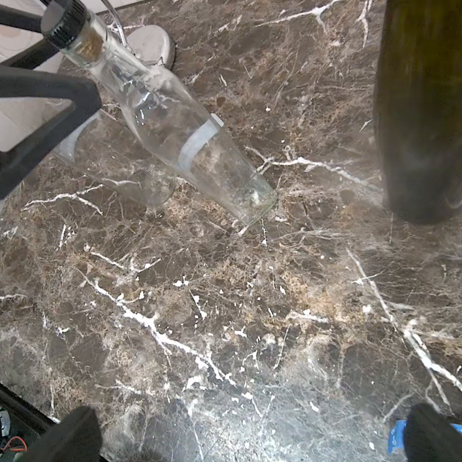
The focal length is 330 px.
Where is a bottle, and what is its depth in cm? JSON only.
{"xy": [180, 133], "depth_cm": 25.8}
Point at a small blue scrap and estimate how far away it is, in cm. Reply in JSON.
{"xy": [394, 443], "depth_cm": 28.5}
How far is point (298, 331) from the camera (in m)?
0.35
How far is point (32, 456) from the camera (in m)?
0.07
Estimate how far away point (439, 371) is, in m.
0.29
